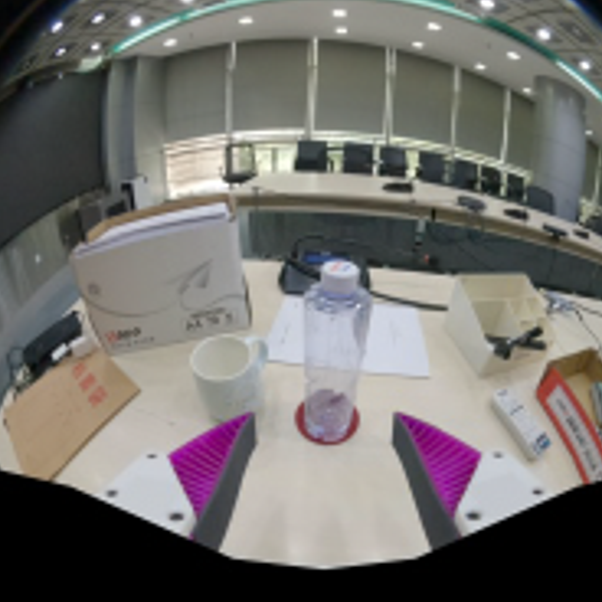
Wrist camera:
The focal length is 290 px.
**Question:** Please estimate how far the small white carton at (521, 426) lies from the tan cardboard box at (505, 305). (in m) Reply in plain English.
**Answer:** About 0.257m, straight-line.

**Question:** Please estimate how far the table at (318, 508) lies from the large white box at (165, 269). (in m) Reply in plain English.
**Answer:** About 0.411m, straight-line.

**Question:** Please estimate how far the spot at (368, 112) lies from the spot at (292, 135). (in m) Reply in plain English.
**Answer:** About 1.380m, straight-line.

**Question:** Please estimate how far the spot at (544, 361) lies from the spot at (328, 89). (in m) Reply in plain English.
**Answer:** About 5.095m, straight-line.

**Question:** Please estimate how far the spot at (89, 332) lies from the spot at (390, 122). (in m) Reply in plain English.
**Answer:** About 5.278m, straight-line.

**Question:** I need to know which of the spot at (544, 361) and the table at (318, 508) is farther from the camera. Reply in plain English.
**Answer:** My answer is the spot at (544, 361).

